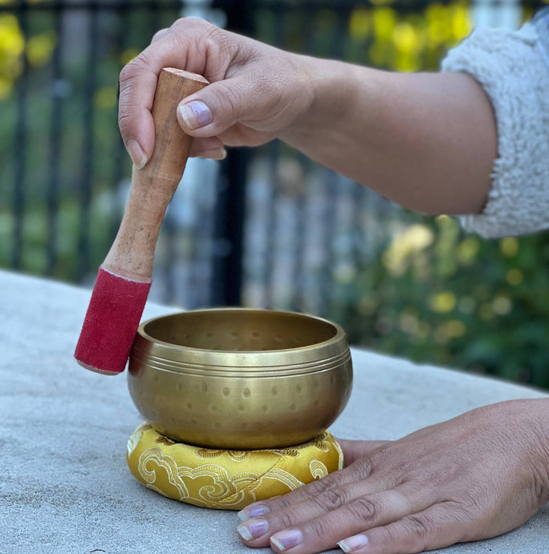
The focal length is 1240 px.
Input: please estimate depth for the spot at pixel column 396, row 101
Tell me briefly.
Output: 90.7 cm.
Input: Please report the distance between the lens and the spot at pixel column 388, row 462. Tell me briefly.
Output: I'd estimate 67.4 cm.
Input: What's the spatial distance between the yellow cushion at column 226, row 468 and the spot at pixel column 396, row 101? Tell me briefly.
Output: Around 34.9 cm.
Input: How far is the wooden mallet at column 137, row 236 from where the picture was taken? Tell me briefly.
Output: Roughly 69.3 cm.
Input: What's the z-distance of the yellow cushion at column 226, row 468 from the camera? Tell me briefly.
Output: 67.3 cm or so.
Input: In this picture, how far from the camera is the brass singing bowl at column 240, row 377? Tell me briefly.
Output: About 66.1 cm.
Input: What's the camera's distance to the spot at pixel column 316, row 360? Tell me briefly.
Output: Somewhere near 67.9 cm.
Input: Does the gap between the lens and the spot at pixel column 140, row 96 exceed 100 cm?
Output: No
